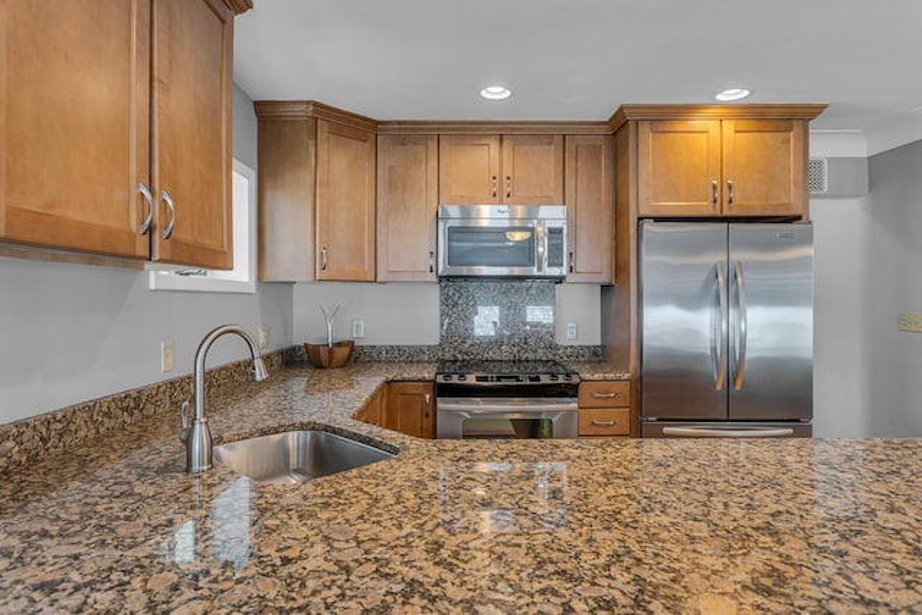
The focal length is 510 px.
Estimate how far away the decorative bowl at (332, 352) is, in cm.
304.3
